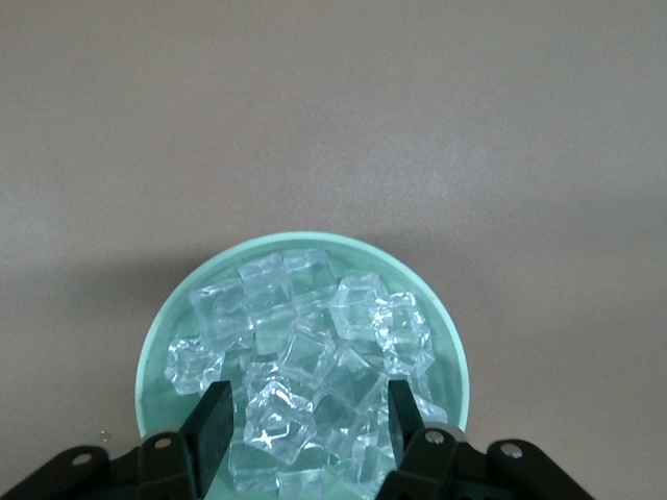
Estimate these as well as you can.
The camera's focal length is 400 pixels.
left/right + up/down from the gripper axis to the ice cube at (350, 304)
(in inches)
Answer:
0.7in to the right / 1.4in up
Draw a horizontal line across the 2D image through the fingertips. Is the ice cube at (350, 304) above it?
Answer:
yes
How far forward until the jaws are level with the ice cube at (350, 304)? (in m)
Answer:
0.015m
